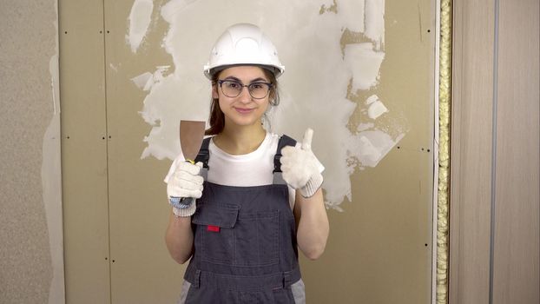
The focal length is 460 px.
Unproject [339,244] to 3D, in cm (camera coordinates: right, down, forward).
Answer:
(27, 36, 179)

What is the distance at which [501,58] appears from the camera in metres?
1.51

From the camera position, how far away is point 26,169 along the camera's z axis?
6.36 ft

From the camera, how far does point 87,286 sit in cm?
201

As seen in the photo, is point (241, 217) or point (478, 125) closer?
point (241, 217)

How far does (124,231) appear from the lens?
196 cm

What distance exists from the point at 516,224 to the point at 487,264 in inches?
7.0

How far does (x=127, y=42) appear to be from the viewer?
6.27ft

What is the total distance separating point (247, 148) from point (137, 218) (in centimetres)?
87

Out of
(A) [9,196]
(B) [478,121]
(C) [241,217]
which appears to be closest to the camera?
(C) [241,217]

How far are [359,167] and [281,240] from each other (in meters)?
0.64

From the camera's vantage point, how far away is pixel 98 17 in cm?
193

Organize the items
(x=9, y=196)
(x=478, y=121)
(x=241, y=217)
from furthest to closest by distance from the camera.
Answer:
(x=9, y=196) > (x=478, y=121) > (x=241, y=217)

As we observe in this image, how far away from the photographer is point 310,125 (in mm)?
1820

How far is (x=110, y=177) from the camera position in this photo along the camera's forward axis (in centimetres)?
196

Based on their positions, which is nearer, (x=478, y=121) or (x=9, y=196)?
(x=478, y=121)

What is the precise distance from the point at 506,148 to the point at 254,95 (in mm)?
886

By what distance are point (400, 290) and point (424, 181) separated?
427 millimetres

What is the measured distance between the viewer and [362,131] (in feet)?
5.78

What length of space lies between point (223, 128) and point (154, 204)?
0.72 m

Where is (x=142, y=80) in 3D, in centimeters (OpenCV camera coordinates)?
(-53, -30, 192)

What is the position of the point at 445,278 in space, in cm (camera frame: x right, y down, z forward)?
(65, 47, 170)
